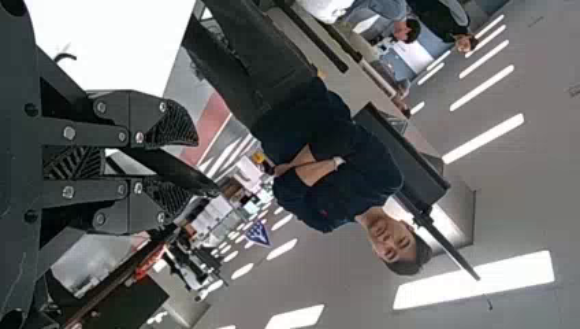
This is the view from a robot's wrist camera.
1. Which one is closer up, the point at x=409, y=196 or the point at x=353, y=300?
the point at x=409, y=196
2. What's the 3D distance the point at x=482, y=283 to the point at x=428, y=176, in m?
1.03 m
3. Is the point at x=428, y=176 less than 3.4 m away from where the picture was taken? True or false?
true
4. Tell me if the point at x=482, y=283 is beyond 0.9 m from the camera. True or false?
true
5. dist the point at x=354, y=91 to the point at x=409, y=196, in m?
1.13 m
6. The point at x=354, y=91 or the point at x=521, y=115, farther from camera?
the point at x=521, y=115
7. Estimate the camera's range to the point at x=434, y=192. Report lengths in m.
1.78 m
